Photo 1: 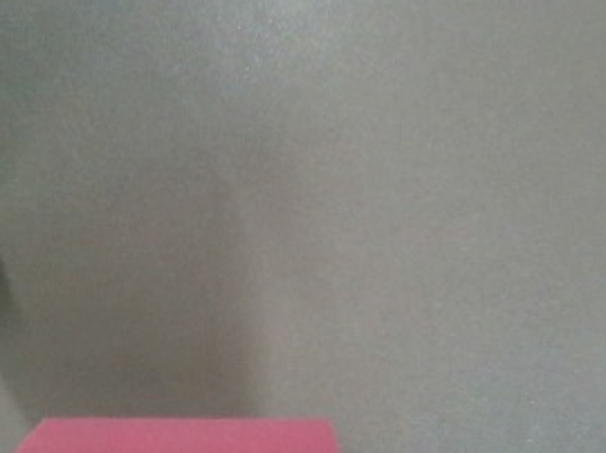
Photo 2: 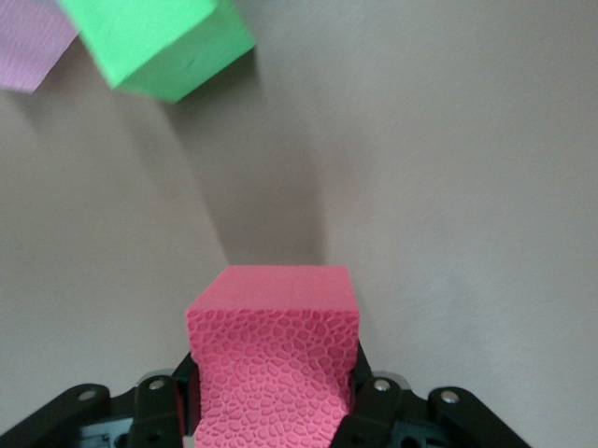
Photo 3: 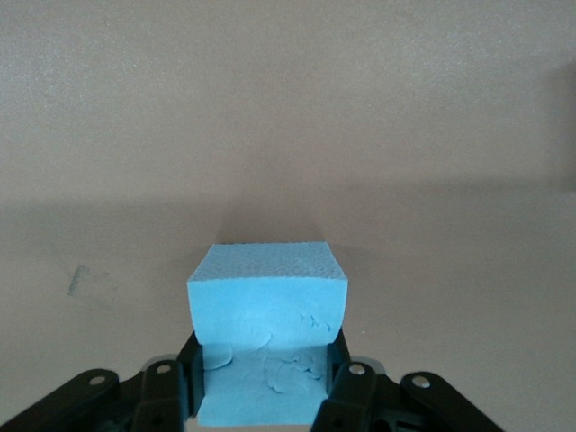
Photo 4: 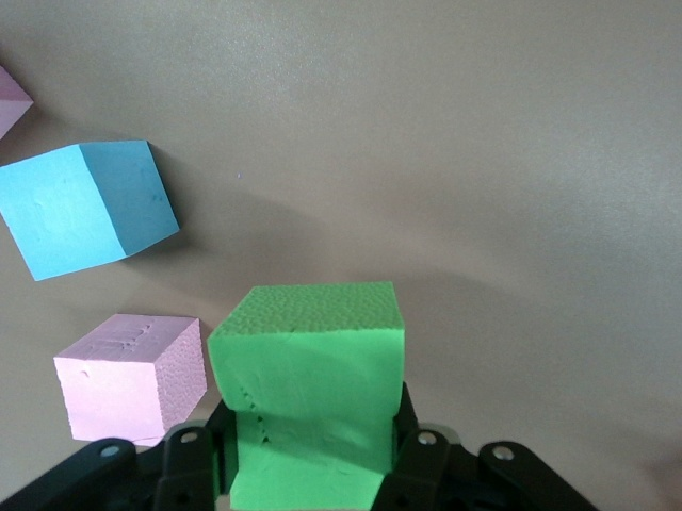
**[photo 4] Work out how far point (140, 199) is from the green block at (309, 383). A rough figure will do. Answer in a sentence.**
The 3D distance between point (140, 199) and the green block at (309, 383) comes to 7 inches.

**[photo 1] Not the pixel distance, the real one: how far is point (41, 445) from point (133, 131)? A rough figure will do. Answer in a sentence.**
The distance separating point (41, 445) and point (133, 131) is roughly 4 inches.

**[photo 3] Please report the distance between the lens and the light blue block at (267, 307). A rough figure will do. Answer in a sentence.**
The estimated depth of the light blue block at (267, 307) from the camera is 5 inches.

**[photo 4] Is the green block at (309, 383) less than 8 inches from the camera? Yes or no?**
yes

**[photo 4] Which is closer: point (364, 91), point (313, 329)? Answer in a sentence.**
Comparing point (364, 91) with point (313, 329), the nearer to the camera is point (313, 329).

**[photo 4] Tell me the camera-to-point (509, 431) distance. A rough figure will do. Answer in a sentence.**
Point (509, 431) lies at roughly 11 inches from the camera.

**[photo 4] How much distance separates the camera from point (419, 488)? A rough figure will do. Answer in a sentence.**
The estimated depth of point (419, 488) from the camera is 3 inches.

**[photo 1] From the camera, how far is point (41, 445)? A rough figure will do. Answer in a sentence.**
Seen from the camera, point (41, 445) lies at a depth of 6 inches.

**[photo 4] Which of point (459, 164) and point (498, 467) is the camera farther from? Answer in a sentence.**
Between point (459, 164) and point (498, 467), the one lying at greater depth is point (459, 164).

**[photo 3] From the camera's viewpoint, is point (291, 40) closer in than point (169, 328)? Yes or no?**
yes

